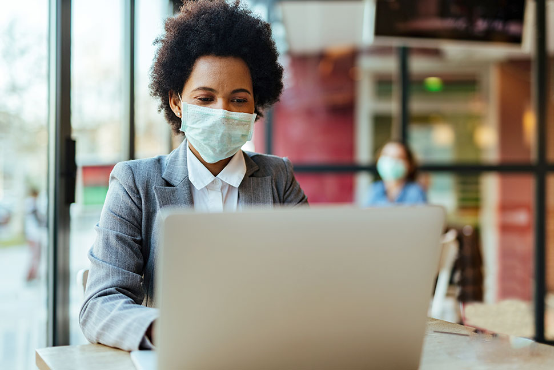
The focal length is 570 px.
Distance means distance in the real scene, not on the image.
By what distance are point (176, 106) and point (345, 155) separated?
3.86m

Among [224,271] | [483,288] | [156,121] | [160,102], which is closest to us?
[224,271]

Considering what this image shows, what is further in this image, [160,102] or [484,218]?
[484,218]

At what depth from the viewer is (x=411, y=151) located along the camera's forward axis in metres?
3.78

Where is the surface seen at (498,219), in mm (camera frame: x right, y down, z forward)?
(2142, 331, 5520)

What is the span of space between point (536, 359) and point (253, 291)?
2.06 feet

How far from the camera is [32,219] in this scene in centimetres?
206

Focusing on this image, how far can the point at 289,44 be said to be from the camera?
16.3 feet

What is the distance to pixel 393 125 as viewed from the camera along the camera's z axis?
4.93m

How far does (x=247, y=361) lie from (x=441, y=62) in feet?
16.4

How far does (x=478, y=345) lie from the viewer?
115 centimetres

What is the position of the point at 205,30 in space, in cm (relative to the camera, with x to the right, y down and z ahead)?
(-18, -38, 142)

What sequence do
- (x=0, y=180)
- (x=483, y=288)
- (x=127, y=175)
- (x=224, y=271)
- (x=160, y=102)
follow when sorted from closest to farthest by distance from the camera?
(x=224, y=271)
(x=127, y=175)
(x=160, y=102)
(x=0, y=180)
(x=483, y=288)

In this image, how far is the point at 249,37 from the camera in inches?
57.2

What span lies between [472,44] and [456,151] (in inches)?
85.2

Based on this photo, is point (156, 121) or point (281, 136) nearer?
point (156, 121)

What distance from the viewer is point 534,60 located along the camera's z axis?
3.79m

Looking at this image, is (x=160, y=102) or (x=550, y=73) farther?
(x=550, y=73)

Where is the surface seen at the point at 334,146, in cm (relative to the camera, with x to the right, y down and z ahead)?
(53, -35, 519)

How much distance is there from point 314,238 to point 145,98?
2326 millimetres

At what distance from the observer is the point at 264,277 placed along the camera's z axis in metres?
0.76

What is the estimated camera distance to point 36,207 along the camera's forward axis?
2.09m

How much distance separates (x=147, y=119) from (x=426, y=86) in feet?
10.9
